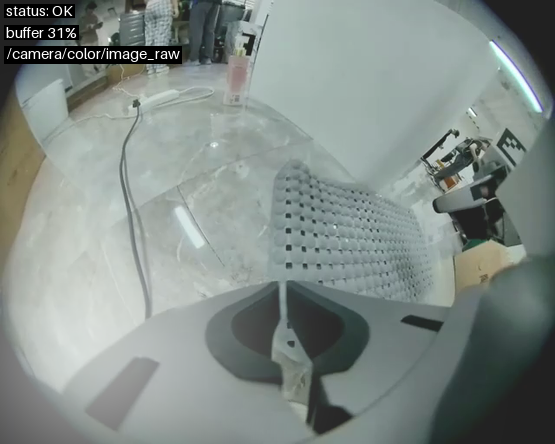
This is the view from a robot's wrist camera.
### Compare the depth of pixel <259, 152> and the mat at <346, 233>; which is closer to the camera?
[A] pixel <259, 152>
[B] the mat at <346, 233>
B

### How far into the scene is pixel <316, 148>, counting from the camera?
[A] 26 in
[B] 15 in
B

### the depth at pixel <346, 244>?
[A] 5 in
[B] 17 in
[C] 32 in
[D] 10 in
D

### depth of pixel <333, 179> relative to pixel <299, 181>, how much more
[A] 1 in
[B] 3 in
B

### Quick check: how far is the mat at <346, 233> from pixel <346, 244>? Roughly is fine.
1 in

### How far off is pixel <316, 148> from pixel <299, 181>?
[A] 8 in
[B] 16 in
A

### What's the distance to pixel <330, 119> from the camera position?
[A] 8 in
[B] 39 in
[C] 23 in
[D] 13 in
D

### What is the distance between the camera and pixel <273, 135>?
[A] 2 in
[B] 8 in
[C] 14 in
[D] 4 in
C

